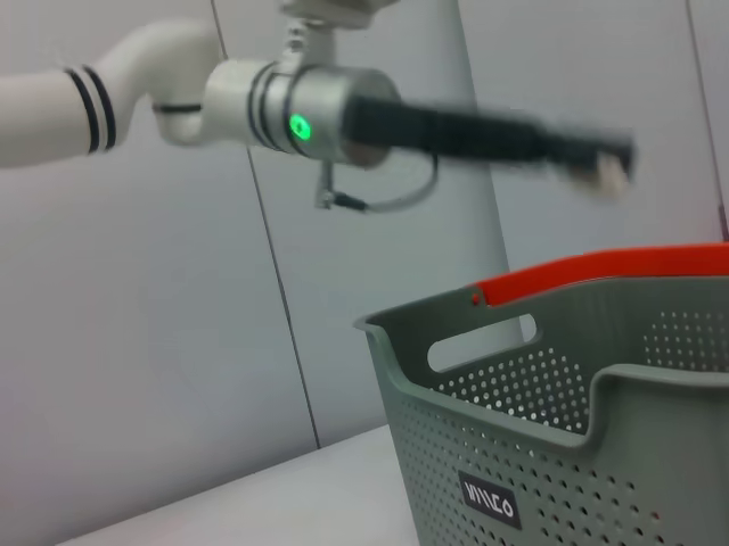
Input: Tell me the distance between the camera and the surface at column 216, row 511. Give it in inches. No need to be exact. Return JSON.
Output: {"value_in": 29}
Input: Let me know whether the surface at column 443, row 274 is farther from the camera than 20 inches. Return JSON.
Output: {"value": true}
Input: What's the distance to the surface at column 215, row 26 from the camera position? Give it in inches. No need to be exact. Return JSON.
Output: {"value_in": 31}
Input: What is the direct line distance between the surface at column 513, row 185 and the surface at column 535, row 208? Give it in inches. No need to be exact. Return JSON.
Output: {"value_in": 2}
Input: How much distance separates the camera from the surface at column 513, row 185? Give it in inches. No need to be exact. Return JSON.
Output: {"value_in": 34}
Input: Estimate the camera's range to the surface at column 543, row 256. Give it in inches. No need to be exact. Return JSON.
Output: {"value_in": 34}
